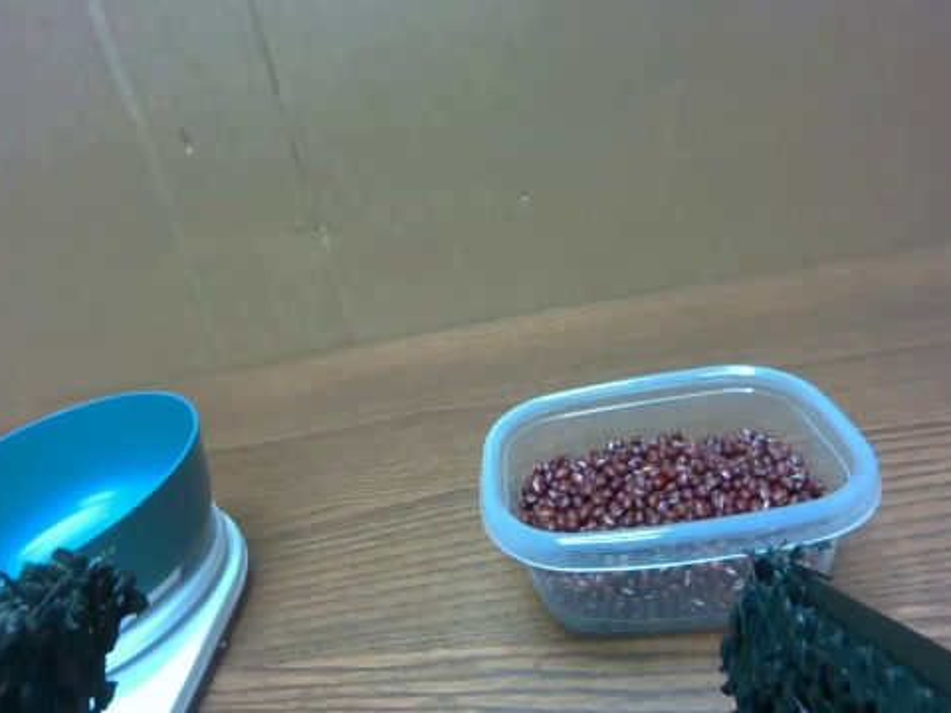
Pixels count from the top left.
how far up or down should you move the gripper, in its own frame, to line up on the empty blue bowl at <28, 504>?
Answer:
down by 170 mm
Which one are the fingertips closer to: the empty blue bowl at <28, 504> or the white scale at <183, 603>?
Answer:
white scale
